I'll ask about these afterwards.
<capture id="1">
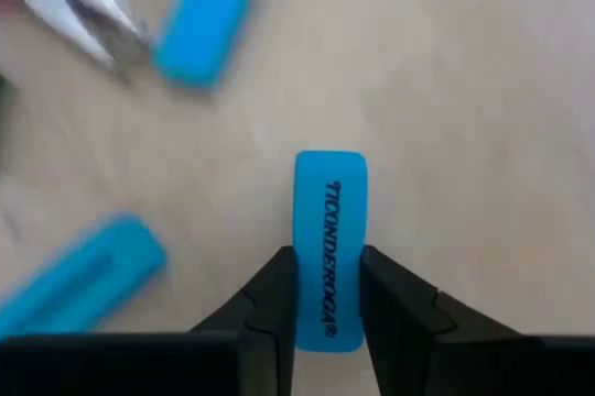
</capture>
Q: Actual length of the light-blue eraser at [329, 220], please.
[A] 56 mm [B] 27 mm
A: [A]
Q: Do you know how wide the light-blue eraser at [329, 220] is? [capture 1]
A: 19 mm
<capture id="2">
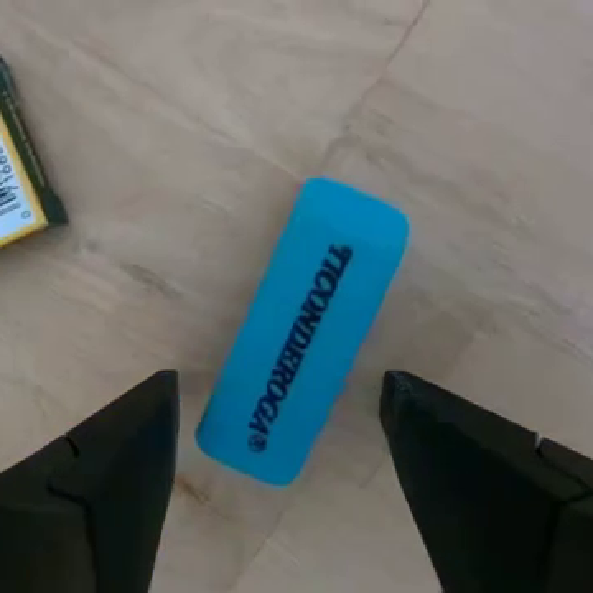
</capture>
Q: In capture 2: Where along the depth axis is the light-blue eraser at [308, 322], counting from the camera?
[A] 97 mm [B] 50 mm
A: [A]
